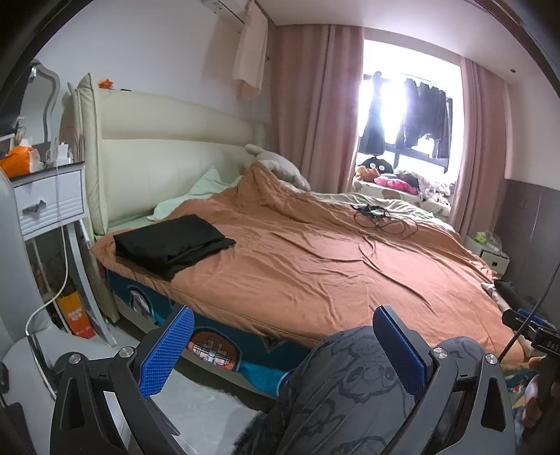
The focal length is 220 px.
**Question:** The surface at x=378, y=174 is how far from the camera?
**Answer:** 2.19 metres

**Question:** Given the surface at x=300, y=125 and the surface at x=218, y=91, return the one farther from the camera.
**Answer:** The surface at x=300, y=125

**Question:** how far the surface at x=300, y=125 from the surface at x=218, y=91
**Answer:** 0.83 metres

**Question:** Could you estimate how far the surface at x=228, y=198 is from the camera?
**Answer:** 1.22 metres

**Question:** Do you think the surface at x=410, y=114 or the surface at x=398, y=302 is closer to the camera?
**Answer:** The surface at x=398, y=302

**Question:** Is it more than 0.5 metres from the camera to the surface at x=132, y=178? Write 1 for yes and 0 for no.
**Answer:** 1

